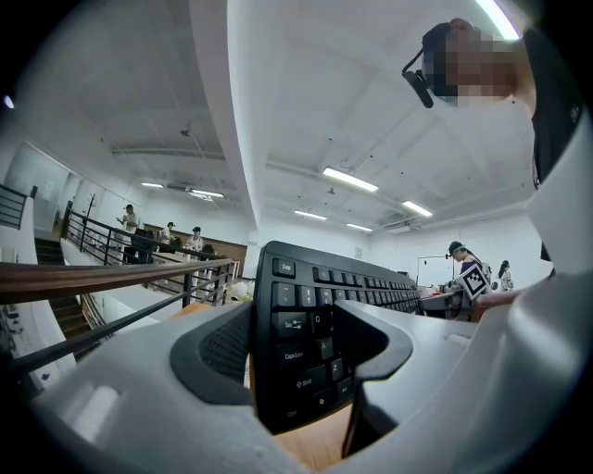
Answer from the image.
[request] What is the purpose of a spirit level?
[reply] A spirit level is used to check whether a surface is horizontal or vertical.
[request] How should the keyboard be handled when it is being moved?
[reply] It should be held firmly by its edges, without pressing hard on the keys.
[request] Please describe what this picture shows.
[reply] A wide-angle view shows gripper jaws around a black keyboard in a large white-walled room, with a person wearing a headset nearby and several other people in the background.
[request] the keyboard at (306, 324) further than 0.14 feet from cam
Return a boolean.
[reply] True
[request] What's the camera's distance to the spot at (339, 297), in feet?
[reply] 0.4 feet.
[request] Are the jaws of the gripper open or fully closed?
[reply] Open, around an object.
